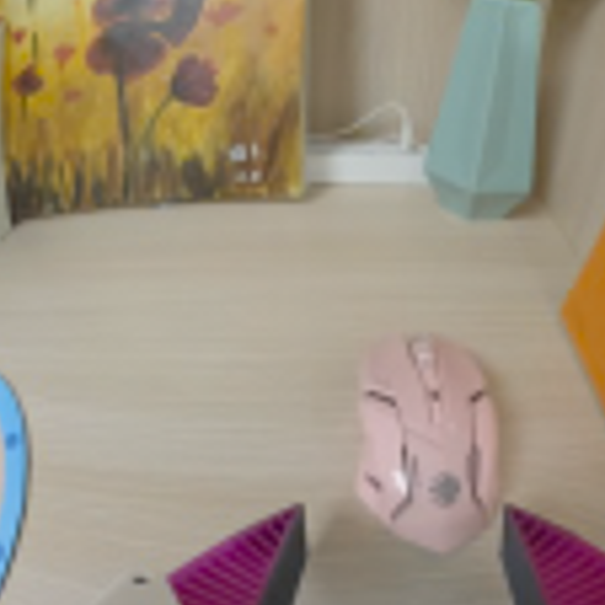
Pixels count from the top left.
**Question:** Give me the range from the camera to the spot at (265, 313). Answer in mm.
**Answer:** 309 mm

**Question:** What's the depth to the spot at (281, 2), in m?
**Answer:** 0.326 m

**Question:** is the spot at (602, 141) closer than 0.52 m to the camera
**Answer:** yes

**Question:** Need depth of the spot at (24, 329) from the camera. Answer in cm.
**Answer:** 31.5 cm

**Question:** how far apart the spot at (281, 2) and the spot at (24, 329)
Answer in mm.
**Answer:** 323 mm

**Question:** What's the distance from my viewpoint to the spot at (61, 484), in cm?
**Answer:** 21.7 cm

